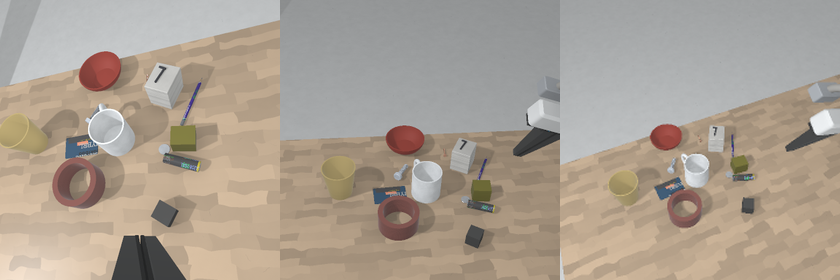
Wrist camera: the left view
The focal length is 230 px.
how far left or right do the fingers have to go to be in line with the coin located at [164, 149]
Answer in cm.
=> 7.8 centimetres to the right.
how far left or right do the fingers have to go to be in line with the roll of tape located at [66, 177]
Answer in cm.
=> 13.2 centimetres to the left.
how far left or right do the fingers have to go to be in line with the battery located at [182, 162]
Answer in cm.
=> 10.5 centimetres to the right.
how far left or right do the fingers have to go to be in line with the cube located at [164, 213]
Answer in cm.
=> 6.5 centimetres to the right.
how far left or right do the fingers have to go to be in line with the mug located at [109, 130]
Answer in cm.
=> 3.9 centimetres to the left.
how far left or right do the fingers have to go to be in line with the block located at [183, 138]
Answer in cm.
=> 10.6 centimetres to the right.
